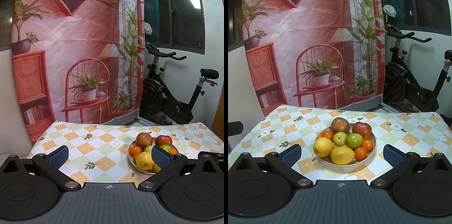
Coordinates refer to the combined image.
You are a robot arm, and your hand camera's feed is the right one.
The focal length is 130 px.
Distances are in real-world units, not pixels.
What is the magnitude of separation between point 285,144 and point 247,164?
40.1 cm

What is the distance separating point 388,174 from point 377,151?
0.339 metres

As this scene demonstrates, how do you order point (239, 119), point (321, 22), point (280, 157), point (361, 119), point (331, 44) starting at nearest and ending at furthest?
point (280, 157) < point (361, 119) < point (321, 22) < point (331, 44) < point (239, 119)

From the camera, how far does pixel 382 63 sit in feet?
4.031

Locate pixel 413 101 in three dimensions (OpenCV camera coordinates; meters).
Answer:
(0.777, -0.111, 1.205)

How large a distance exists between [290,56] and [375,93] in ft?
3.135

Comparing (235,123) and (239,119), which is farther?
(239,119)

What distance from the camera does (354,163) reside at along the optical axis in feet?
1.133

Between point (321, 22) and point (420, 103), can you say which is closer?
point (321, 22)

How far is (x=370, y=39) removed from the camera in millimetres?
1049

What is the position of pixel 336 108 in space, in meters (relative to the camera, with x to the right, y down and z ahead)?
(-0.034, -0.034, 1.195)

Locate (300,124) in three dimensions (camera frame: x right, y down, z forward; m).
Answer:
(-0.171, 0.054, 0.543)

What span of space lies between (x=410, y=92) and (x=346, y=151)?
118.2 centimetres

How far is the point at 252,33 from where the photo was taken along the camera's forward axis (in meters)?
0.591

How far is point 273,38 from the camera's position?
686 mm

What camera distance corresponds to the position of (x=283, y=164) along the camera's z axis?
2.80 inches

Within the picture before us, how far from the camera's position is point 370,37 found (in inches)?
41.01

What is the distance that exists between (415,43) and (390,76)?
0.528 m

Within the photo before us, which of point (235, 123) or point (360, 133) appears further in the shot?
point (360, 133)

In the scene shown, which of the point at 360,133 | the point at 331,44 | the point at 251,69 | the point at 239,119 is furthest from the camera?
the point at 239,119

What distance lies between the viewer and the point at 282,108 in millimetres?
701

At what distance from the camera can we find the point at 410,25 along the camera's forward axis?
3.925 feet

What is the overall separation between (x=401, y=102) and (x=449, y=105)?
0.594m
